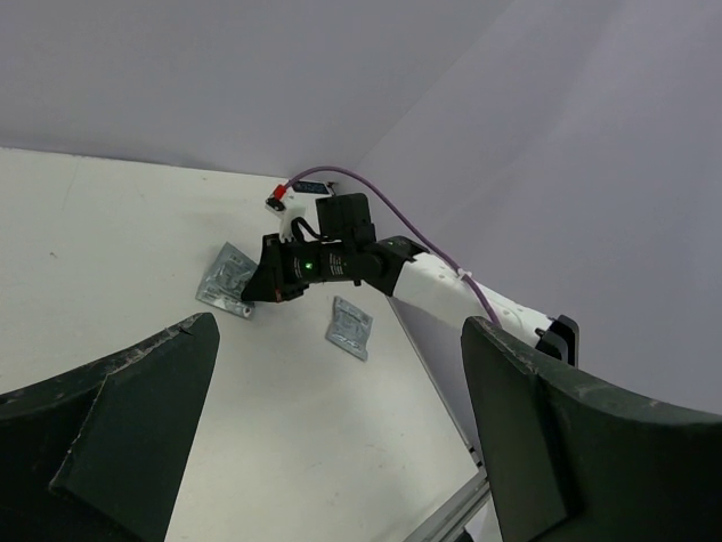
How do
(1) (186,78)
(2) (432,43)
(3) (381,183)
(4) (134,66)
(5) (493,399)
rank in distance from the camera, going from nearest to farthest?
(5) (493,399), (4) (134,66), (1) (186,78), (2) (432,43), (3) (381,183)

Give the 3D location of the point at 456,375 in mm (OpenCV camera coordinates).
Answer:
(198, 217, 927)

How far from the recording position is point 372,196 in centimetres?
104.2

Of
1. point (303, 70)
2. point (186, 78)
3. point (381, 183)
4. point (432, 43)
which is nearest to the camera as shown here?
point (186, 78)

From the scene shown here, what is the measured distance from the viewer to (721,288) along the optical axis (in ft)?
2.098

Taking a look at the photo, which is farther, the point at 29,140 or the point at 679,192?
the point at 679,192

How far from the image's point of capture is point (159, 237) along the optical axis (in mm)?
668

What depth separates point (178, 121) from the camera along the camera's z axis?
2.281ft

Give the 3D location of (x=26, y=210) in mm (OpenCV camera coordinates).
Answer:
(-428, -77, 561)

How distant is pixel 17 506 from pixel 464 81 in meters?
0.934

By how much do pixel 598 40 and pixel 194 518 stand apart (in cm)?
88.6

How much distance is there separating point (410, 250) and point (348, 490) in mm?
362

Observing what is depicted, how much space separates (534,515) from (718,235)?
2.391ft

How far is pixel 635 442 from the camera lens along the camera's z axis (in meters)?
0.057

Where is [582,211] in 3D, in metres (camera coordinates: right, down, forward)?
(0.370, -0.099, 0.752)

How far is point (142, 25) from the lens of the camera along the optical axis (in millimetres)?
540

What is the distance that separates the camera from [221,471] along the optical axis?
0.544 metres

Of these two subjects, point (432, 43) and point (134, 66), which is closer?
point (134, 66)

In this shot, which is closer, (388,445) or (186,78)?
(186,78)

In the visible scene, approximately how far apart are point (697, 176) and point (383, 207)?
22.66 inches

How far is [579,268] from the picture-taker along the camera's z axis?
76.3 centimetres

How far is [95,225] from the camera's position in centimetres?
61.1

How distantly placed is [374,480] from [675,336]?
509mm
